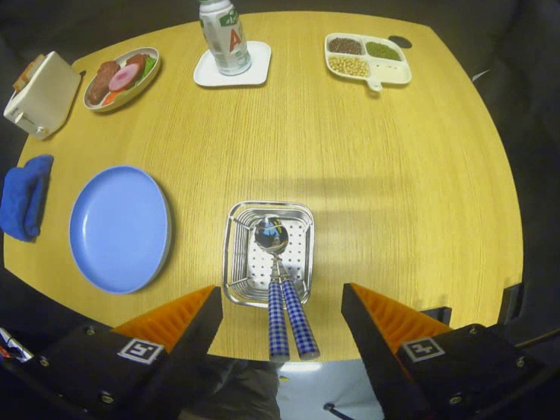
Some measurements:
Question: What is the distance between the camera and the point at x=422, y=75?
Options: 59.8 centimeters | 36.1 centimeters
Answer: 36.1 centimeters

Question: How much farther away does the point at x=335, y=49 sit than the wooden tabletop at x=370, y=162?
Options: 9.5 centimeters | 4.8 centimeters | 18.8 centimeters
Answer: 4.8 centimeters

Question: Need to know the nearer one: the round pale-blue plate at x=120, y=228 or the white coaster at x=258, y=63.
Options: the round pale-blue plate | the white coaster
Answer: the round pale-blue plate

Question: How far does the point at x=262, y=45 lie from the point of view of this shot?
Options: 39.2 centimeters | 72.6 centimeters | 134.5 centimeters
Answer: 39.2 centimeters

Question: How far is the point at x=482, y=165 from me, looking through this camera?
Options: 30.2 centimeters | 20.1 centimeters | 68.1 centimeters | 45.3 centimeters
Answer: 30.2 centimeters

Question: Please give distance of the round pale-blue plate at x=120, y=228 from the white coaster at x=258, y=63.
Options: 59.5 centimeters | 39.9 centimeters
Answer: 39.9 centimeters

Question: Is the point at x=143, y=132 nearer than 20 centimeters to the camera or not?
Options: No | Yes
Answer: No

